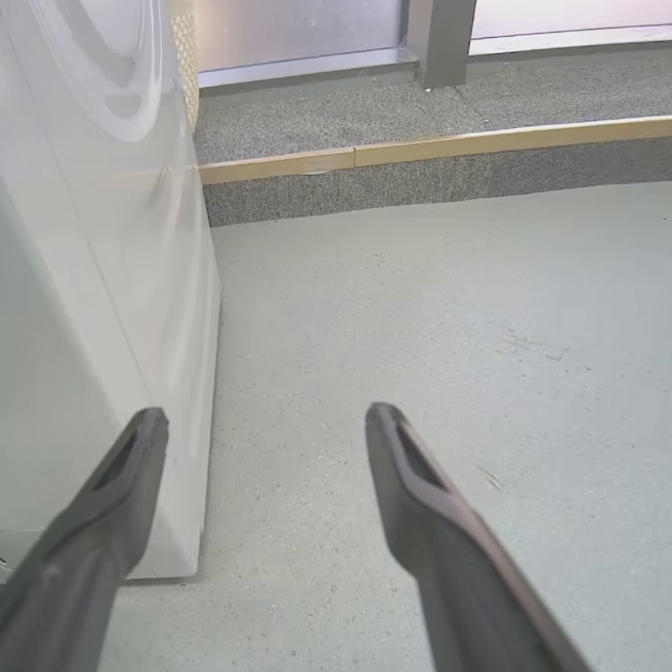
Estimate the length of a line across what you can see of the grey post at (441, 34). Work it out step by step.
Physical size ≈ 12.1 cm
Endpoints: (407, 32), (470, 36)
Apparent size = √((470 - 407)² + (36 - 32)²) = 63 px
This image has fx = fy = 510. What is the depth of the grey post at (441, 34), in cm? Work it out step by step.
Distance = focal length × physical size / apparent size = 510 × 12.1 / 63 = 98.0 cm
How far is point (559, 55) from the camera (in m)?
1.02
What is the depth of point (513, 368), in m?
0.65
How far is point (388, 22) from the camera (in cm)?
100.4
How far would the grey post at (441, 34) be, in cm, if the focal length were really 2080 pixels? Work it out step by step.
Distance = focal length × physical size / apparent size = 2080 × 12.1 / 63 = 399.5 cm
